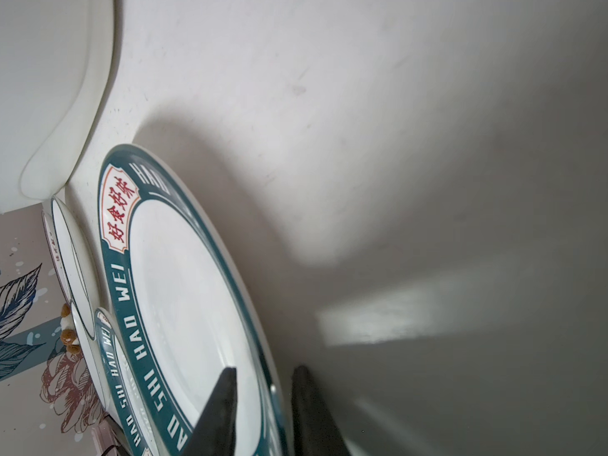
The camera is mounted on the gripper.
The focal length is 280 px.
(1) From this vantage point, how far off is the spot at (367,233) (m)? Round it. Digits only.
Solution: 0.07
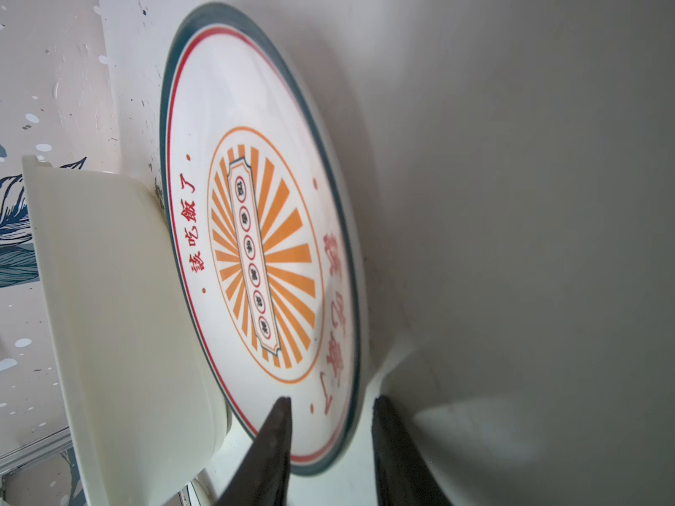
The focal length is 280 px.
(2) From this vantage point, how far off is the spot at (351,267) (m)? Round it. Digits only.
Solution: 0.07
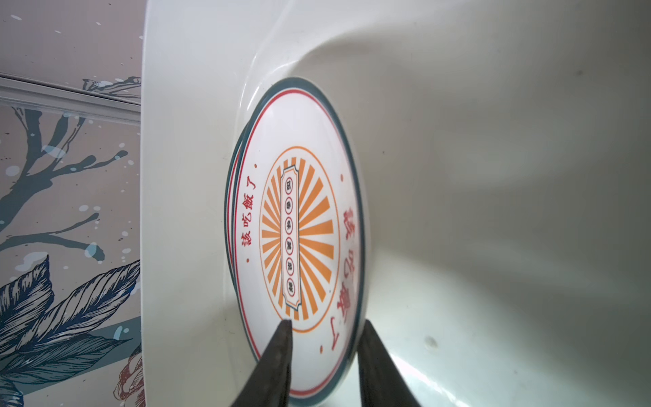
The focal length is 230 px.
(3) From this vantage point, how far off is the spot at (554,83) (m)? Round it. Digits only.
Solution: 0.07
